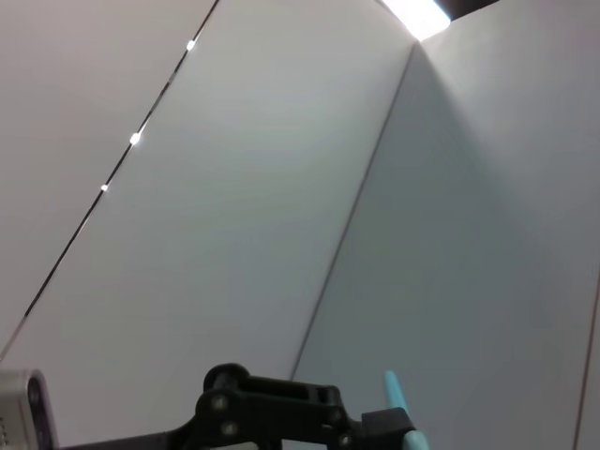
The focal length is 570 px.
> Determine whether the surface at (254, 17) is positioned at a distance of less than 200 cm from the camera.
Yep.
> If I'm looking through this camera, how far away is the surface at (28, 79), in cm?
68.4 cm.
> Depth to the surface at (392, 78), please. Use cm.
104.8 cm.
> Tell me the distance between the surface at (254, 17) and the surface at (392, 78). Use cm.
29.1 cm.
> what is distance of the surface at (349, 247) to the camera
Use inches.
35.5 in.
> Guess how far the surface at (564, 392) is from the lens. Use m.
0.524 m.
